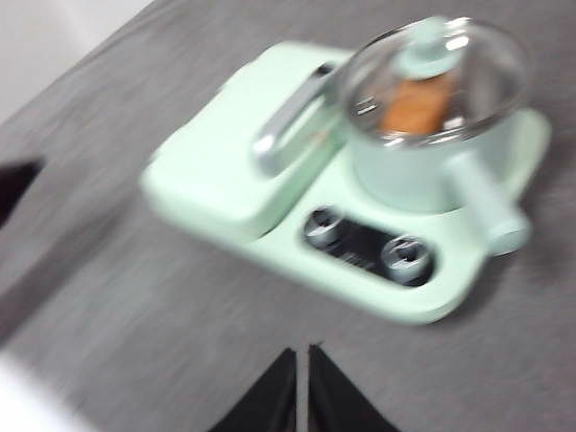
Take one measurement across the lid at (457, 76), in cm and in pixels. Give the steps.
Physical size ≈ 15.1 cm
Opposite edges: (340, 94), (530, 65)
Size in the image = √((530 - 340)² + (94 - 65)²) = 192 px
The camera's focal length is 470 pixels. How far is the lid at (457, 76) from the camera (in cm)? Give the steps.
Depth = focal length · physical size / size in the image = 470 · 15.1 / 192 = 37.0 cm
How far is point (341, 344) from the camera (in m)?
0.430
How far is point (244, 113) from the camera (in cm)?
52.4
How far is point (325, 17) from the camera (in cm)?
77.7
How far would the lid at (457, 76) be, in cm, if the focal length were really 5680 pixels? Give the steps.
Depth = focal length · physical size / size in the image = 5680 · 15.1 / 192 = 446.7 cm
